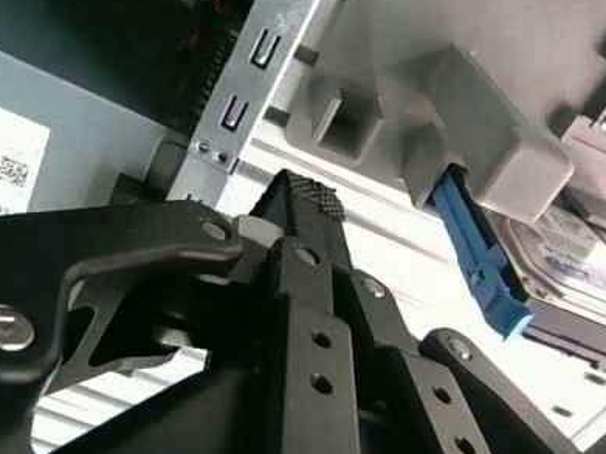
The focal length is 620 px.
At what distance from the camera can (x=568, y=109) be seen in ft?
1.198

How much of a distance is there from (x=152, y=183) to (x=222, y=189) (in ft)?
0.096

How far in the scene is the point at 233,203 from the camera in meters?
0.400

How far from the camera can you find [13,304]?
73 mm

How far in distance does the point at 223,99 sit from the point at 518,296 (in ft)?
0.473

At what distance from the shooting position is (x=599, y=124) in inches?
14.16

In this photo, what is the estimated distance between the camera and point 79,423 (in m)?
0.507

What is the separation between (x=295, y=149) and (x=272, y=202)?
23.0cm

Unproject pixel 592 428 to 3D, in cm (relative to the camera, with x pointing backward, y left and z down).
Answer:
(-51.3, -23.7, 16.5)

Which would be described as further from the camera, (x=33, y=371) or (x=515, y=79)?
(x=515, y=79)

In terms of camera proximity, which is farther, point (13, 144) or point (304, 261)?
point (13, 144)

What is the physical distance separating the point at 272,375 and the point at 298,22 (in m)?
0.121

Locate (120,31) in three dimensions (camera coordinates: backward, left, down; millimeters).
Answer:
(-255, 77, -82)

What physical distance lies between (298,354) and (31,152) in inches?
6.30

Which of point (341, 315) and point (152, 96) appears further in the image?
point (152, 96)

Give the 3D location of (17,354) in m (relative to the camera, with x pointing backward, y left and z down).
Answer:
(-0.067, 0.032, 0.014)

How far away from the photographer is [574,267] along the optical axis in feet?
0.958

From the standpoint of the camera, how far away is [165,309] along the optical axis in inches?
4.15

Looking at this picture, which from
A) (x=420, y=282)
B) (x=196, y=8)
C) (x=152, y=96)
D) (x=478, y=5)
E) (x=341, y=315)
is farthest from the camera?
(x=420, y=282)

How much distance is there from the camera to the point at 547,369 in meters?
0.481

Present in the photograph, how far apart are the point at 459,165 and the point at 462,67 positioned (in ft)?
0.173

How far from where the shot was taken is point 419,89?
35.9 centimetres

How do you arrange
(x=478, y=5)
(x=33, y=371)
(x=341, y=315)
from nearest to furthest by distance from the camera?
(x=33, y=371) → (x=341, y=315) → (x=478, y=5)
